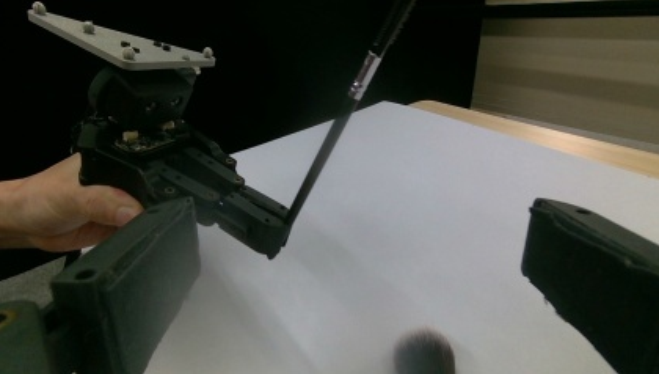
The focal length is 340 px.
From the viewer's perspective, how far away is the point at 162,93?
193 mm

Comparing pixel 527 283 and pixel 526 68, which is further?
pixel 526 68

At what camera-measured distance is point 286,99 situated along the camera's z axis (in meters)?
0.93

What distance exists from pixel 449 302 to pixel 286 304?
0.12m

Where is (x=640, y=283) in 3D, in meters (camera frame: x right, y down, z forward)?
(0.056, 0.017, 0.061)

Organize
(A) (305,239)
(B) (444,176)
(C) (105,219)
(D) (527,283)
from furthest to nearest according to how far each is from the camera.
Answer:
(B) (444,176), (A) (305,239), (D) (527,283), (C) (105,219)

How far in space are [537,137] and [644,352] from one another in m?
0.48

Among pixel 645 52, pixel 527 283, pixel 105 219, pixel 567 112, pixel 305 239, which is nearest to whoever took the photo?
pixel 105 219

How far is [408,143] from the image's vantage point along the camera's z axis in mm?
462

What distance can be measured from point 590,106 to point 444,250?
1.39 metres

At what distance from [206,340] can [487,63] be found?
168.9cm

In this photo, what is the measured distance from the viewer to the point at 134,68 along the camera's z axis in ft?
0.56

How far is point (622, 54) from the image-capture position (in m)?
1.15

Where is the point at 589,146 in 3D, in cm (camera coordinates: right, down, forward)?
(33.3, -5.1, 43.4)

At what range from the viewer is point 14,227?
0.706 feet

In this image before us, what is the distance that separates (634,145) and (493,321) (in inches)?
56.28

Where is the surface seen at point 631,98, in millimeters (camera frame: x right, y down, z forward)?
(1050, -308, 1177)

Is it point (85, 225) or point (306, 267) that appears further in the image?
point (306, 267)

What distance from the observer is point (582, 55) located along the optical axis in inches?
49.02

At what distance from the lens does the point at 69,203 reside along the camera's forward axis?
19.5cm

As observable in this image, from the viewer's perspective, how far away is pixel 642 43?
3.618ft

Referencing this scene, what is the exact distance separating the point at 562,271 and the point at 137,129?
21.4 centimetres
